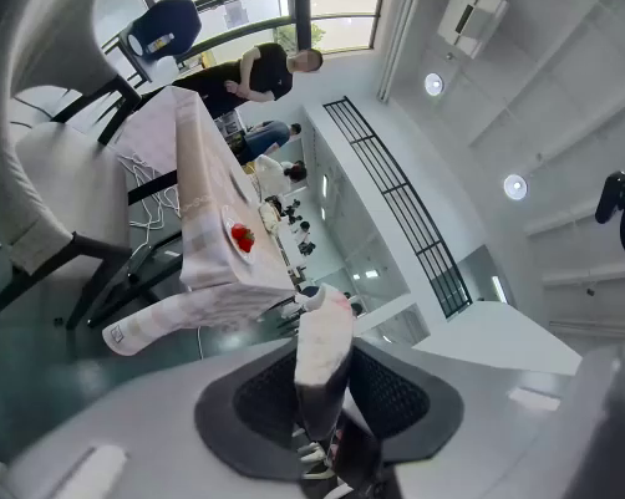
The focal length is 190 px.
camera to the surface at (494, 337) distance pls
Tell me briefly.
That's 2.00m.
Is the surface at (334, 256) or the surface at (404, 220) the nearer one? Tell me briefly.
It's the surface at (404, 220).
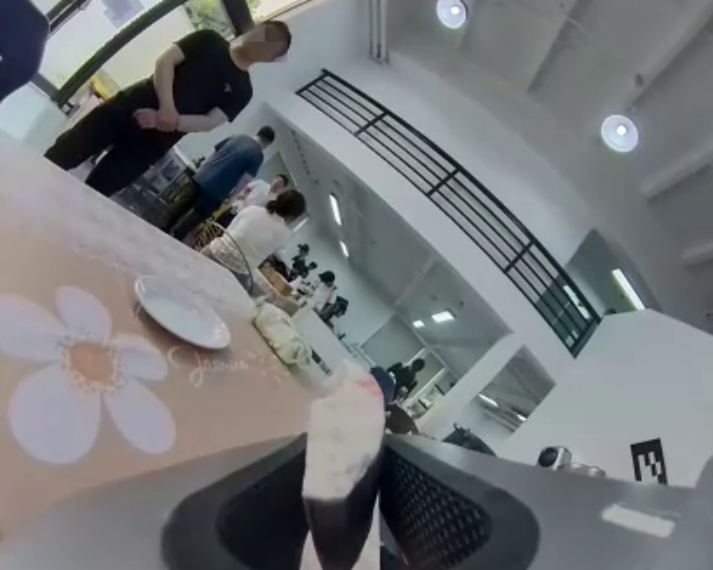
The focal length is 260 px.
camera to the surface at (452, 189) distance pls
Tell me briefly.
That's 3.63m.
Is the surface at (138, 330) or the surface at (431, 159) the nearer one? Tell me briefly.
It's the surface at (138, 330).
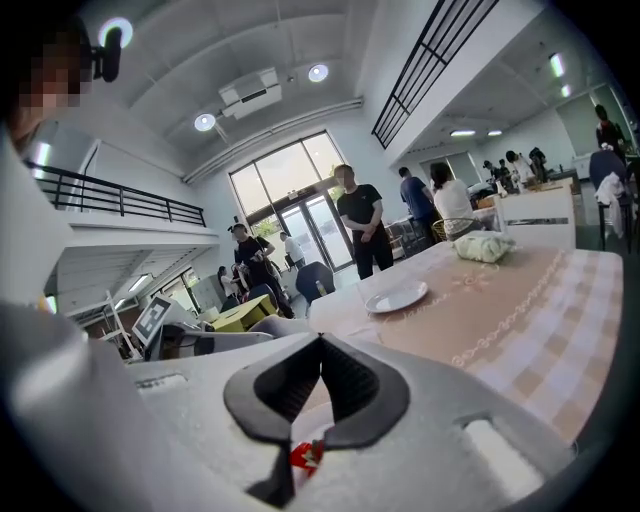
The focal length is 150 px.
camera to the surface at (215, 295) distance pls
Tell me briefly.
That's 3.62m.
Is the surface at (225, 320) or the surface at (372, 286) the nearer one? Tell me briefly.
It's the surface at (372, 286).
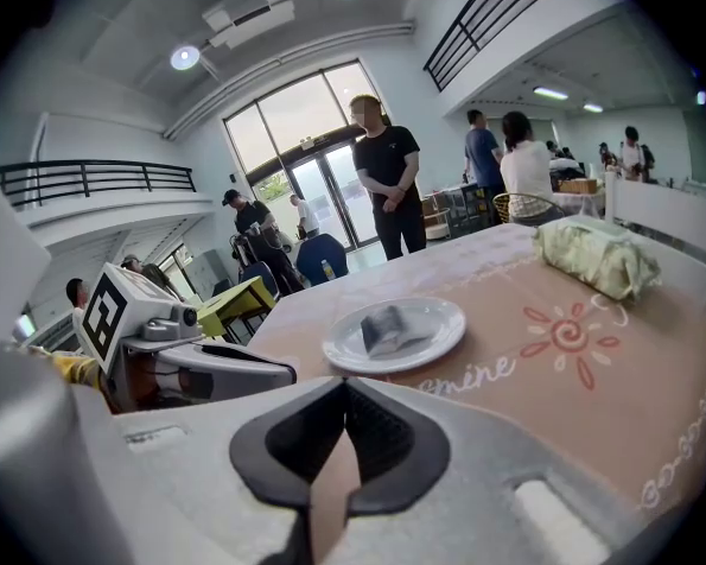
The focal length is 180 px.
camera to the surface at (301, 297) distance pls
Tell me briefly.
That's 0.45m.
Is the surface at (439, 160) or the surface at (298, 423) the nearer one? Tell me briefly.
It's the surface at (298, 423).
